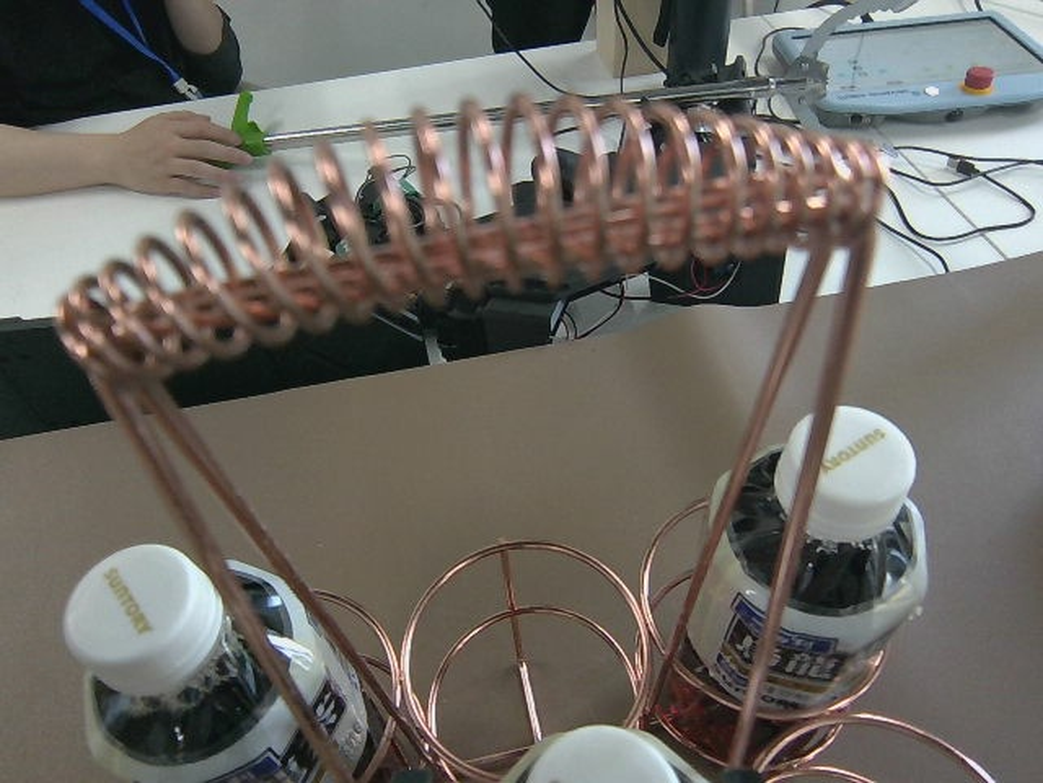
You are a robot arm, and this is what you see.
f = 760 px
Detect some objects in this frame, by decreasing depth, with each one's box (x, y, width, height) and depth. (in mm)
1. blue lanyard: [80, 0, 122, 100], 1098 mm
2. metal rod: [264, 77, 552, 73], 744 mm
3. bottle with white cap: [689, 406, 238, 304], 198 mm
4. bottle with white cap: [64, 545, 308, 238], 179 mm
5. copper wire bottle carrier: [57, 96, 828, 685], 93 mm
6. metal rod: [728, 232, 147, 538], 93 mm
7. metal rod: [91, 377, 264, 406], 84 mm

